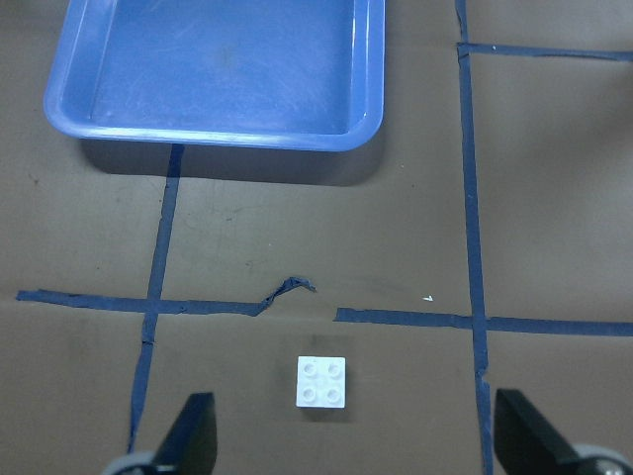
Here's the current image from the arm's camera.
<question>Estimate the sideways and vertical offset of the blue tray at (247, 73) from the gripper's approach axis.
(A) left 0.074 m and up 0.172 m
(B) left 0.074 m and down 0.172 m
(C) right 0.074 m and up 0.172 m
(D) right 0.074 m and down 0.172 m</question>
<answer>(A) left 0.074 m and up 0.172 m</answer>
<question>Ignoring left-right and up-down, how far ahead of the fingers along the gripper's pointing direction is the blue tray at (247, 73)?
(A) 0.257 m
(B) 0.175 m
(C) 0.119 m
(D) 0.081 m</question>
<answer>(A) 0.257 m</answer>
